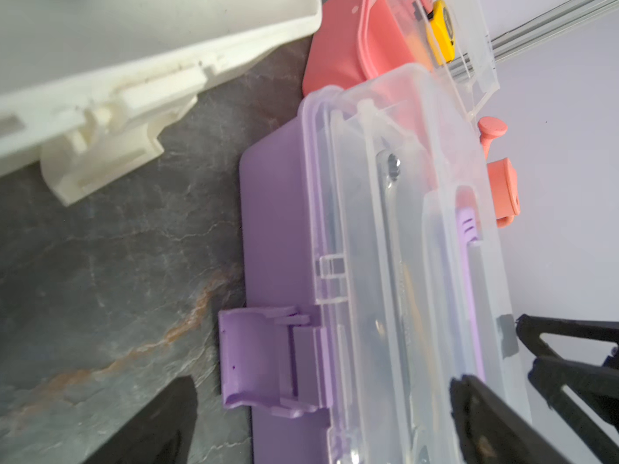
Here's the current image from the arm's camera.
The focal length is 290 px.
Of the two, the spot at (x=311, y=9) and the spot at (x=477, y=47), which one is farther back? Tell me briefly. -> The spot at (x=477, y=47) lies farther out.
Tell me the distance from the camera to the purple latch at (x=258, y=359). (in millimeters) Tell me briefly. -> Maybe 159 mm.
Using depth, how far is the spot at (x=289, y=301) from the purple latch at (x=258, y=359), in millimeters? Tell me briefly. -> Roughly 35 mm in a straight line.
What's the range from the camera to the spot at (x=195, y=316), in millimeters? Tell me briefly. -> Close to 164 mm.
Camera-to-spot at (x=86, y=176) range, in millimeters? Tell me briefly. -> Maybe 126 mm.
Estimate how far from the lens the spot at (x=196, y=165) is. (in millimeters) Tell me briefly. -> About 178 mm.
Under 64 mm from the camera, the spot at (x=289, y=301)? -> no
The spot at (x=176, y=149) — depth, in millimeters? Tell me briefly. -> Estimated at 170 mm.
